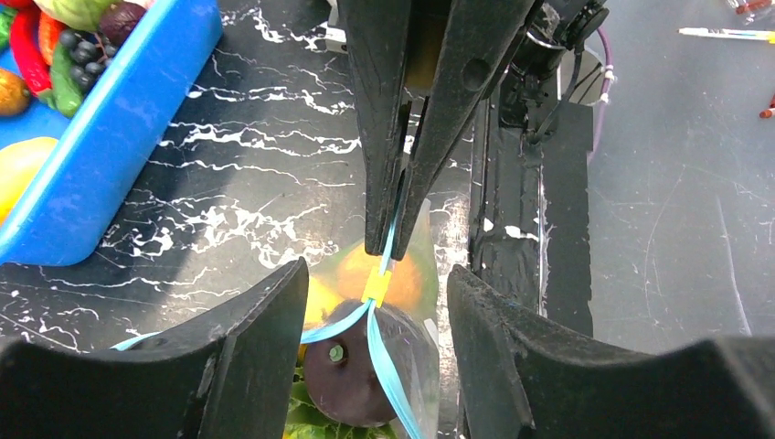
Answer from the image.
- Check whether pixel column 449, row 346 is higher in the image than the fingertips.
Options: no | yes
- no
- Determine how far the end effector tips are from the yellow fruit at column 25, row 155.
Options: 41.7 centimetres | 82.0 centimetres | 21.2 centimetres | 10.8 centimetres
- 41.7 centimetres
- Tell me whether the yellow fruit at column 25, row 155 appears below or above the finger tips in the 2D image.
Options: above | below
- above
